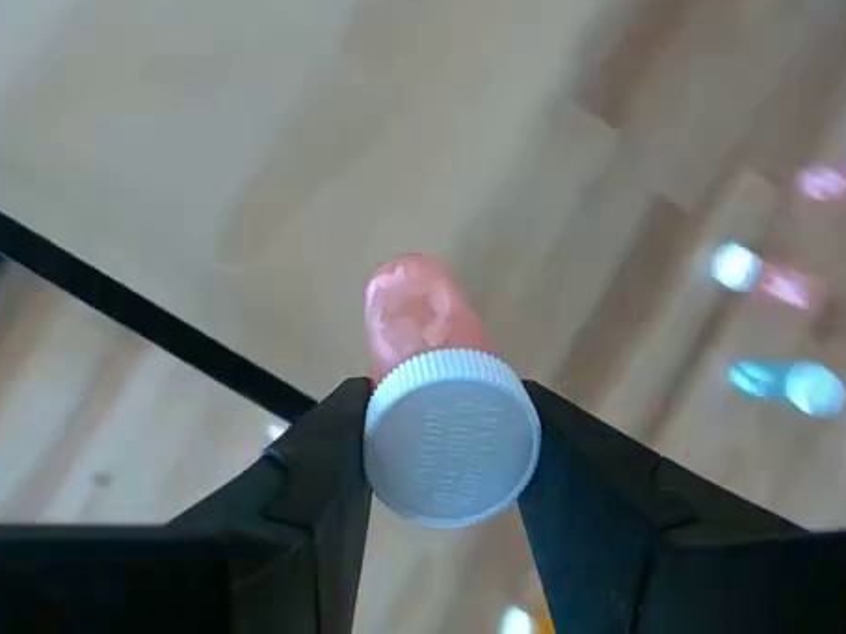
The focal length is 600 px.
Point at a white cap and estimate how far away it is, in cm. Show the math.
Location: (452, 426)
Endpoints: (452, 350), (452, 527)
Apparent size = 527 - 350 = 177 px
True size ≈ 2.6 cm
Depth = focal length · true size / apparent size = 600 · 2.6 / 177 = 8.8 cm
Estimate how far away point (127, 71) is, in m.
0.216
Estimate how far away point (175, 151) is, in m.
0.219
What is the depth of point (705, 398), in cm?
40.6
